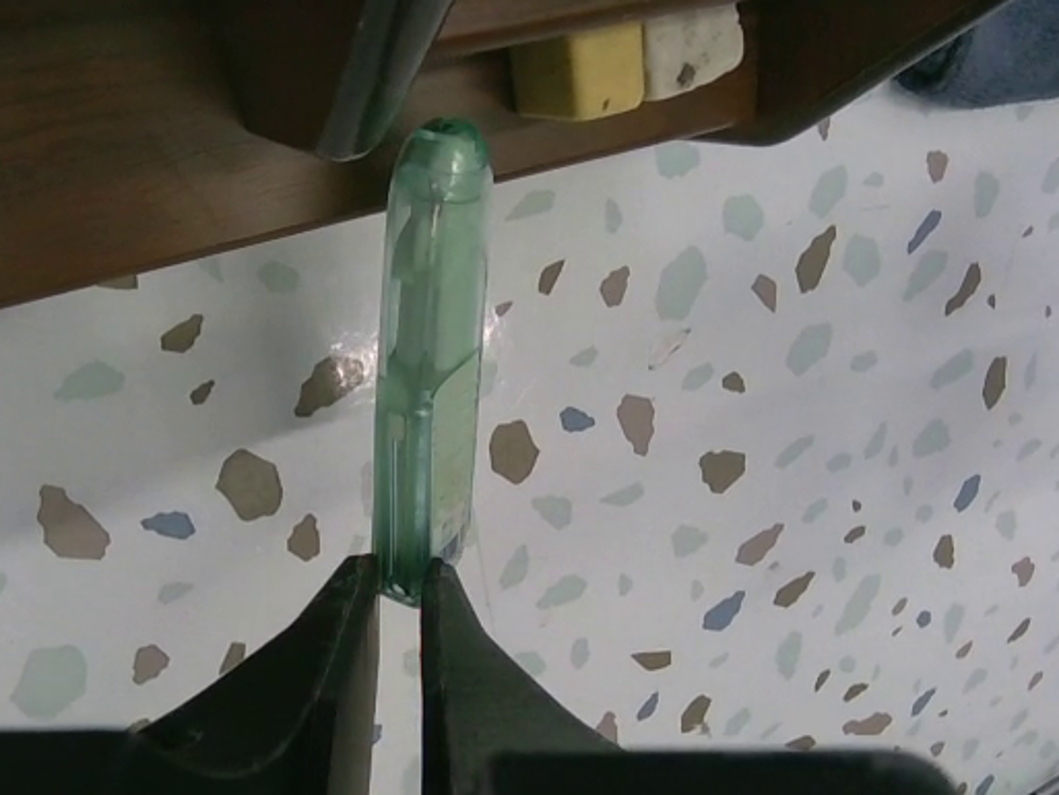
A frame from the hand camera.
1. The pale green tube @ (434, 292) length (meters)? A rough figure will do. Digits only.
0.08
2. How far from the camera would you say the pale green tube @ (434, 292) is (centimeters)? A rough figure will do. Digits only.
11
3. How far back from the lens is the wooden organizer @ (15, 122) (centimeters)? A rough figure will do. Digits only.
11
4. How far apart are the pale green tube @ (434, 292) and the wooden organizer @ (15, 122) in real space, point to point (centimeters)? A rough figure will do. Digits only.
6
